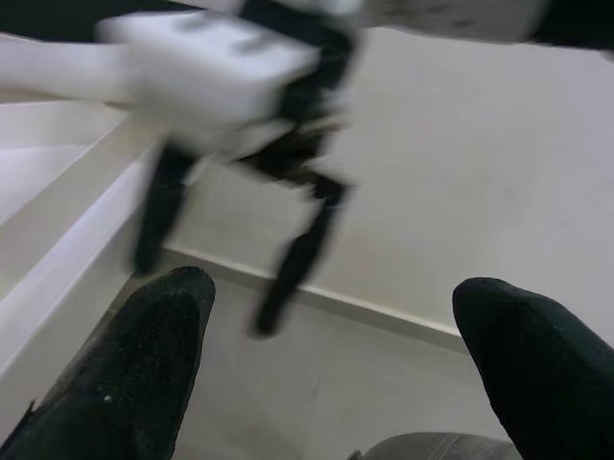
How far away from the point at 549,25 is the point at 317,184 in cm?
12.3

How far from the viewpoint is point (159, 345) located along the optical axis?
2.76 inches

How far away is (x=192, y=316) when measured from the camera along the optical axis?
0.08m

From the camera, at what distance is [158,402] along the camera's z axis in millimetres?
68

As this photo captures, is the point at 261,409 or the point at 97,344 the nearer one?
the point at 97,344

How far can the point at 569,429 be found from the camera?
64 mm

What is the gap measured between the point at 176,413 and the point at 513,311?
0.07 meters

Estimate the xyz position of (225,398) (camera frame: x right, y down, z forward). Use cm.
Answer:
(-18.1, 36.5, 84.0)

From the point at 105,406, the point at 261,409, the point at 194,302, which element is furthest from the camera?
the point at 261,409

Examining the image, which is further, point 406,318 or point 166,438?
point 406,318

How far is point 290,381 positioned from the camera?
0.87 m

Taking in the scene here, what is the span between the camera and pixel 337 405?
849 millimetres

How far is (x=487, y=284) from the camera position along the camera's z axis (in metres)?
0.09

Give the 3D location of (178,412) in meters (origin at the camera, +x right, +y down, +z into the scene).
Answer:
(-0.026, 0.037, 0.078)

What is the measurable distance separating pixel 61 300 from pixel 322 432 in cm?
76.1

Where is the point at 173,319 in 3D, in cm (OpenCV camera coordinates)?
(-2.7, 1.8, 7.6)

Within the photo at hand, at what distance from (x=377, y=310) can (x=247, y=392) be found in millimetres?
333

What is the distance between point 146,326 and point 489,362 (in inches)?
2.82

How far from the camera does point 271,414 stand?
0.83 m

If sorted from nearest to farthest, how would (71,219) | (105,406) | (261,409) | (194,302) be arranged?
(105,406) < (194,302) < (71,219) < (261,409)

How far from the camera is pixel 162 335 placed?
7.2cm

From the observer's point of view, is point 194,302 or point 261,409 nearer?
point 194,302

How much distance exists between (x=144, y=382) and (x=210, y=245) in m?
0.80
